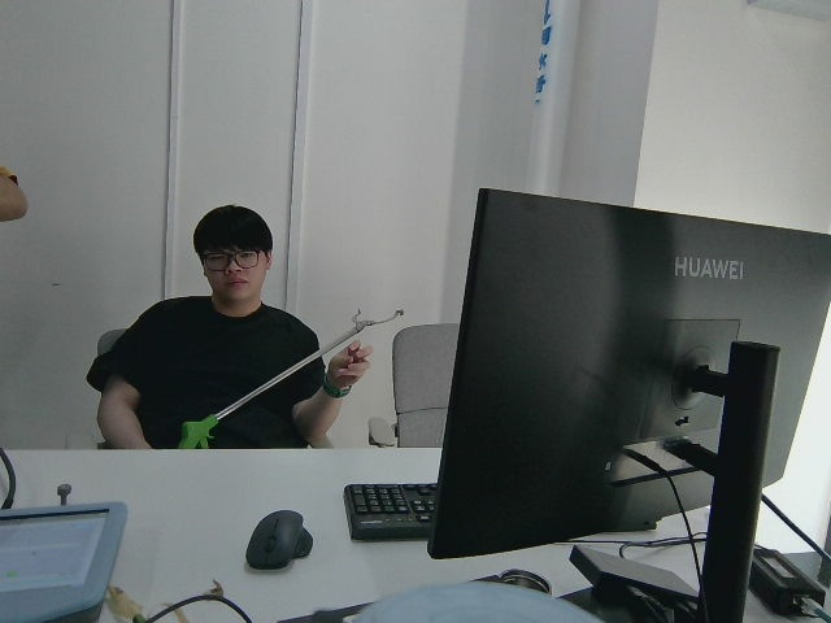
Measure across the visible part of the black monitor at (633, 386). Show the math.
Actual size ≈ 31.3 cm
Opposite edges: (614, 529), (658, 212)
Apparent size = √((658 − 614)² + (529 − 212)²) = 320 px
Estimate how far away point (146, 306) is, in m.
2.14
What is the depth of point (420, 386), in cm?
173.3
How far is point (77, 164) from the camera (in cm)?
202.3
